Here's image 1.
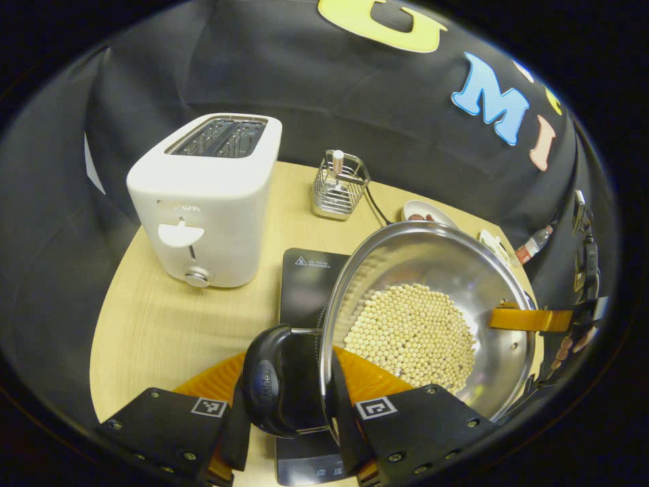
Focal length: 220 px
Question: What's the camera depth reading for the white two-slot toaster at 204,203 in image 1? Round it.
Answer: about 13 cm

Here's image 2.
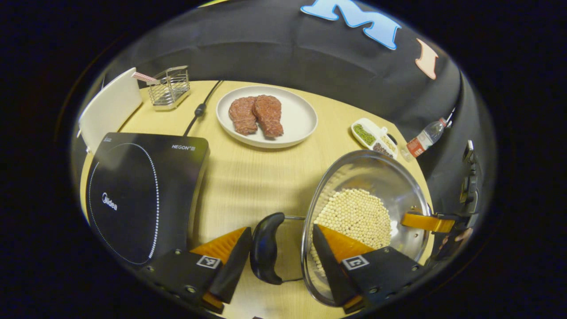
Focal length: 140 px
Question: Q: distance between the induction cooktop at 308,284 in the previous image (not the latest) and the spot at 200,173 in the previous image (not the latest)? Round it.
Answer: about 17 cm

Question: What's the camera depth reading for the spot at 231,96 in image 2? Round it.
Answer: about 28 cm

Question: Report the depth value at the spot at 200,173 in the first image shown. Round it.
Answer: about 13 cm

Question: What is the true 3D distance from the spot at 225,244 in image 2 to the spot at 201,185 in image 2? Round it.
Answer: about 11 cm

